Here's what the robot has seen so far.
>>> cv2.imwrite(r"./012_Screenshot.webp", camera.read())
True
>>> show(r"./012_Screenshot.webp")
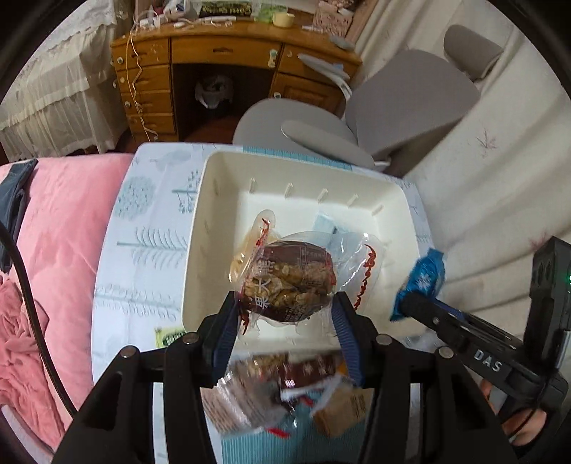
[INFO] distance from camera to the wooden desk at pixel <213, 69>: 106.8 cm
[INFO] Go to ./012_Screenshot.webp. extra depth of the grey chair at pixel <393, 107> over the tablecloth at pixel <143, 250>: 23.1 cm
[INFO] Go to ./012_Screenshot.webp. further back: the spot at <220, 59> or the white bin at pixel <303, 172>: the spot at <220, 59>
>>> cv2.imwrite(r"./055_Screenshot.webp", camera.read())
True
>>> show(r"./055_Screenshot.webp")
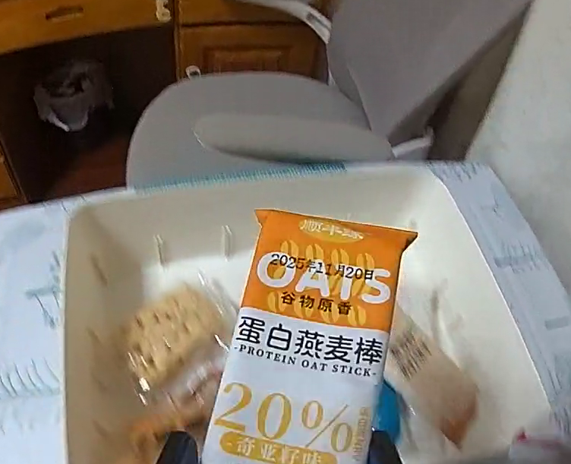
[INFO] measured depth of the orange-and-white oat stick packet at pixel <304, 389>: 10.4 cm
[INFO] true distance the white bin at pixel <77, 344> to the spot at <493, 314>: 30.9 cm
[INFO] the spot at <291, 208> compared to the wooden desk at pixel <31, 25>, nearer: the spot at <291, 208>
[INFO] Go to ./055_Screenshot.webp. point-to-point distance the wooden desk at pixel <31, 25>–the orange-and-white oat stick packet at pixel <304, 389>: 110.0 cm
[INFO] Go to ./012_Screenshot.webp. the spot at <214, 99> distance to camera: 111.6 cm
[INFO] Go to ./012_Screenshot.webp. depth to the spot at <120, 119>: 89.9 cm
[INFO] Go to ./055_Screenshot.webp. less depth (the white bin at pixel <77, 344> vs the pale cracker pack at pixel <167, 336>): the white bin
